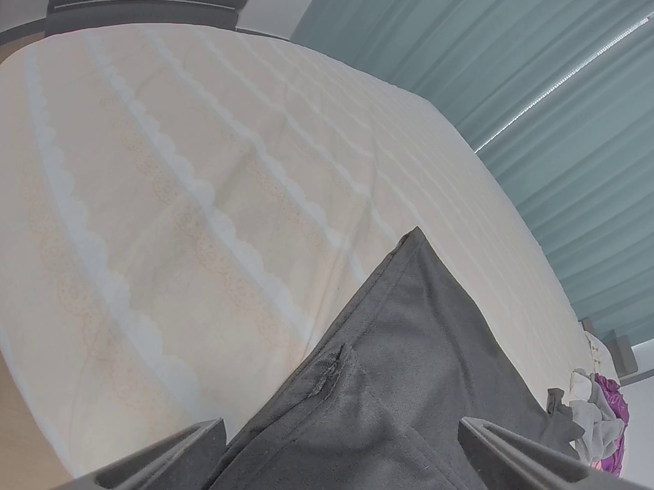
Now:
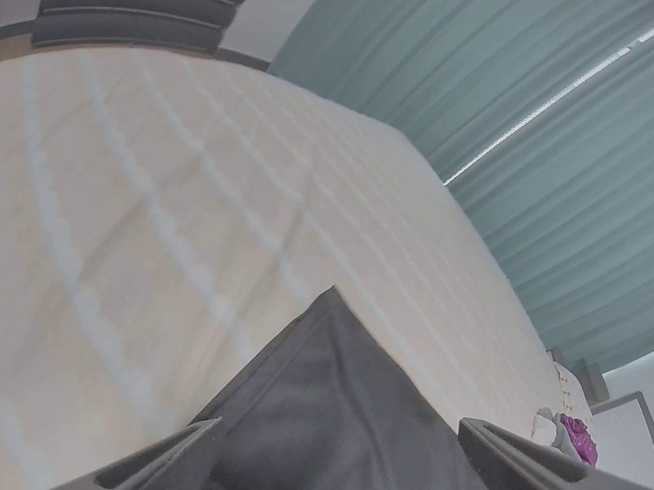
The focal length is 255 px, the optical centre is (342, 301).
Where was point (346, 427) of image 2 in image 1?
[440, 344]
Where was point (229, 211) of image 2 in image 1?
[322, 162]
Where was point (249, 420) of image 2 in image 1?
[373, 329]
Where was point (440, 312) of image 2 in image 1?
[490, 264]
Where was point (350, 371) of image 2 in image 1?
[436, 299]
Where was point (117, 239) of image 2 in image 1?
[238, 176]
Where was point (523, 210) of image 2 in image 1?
[553, 178]
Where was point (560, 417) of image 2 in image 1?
[594, 376]
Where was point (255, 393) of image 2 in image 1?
[374, 307]
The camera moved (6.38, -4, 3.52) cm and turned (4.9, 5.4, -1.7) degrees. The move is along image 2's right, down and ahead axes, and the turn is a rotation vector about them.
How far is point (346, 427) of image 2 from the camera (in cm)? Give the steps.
Same point in image 1: (440, 344)
Lens distortion: too large to triangulate
Depth ≈ 19.3 cm
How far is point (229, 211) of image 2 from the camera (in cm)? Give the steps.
Same point in image 1: (322, 162)
Lens distortion: too large to triangulate
Depth ≈ 21.6 cm
